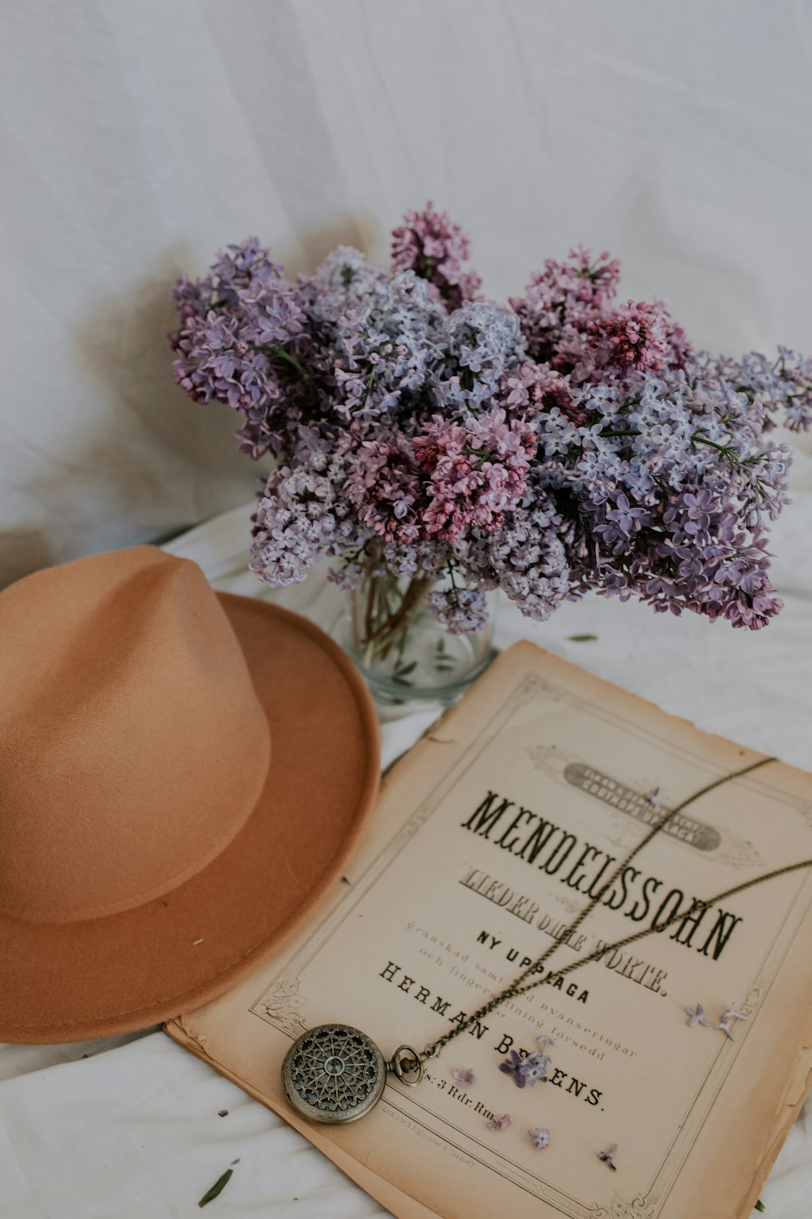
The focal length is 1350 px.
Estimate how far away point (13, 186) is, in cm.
73.7
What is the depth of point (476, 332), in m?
0.647
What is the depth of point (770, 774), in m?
0.783
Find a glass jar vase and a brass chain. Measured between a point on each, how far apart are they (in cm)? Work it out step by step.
Glass jar vase: pixel (412, 640), depth ≈ 87.9 cm
Brass chain: pixel (595, 900), depth ≈ 72.9 cm
Gap in the image plane ≈ 16.9 cm
Depth gap = 87.9 − 72.9 = 15.0 cm
Distance = √(gap in the image plane² + depth gap²) = √(16.9² + 15.0²) = 22.6 cm
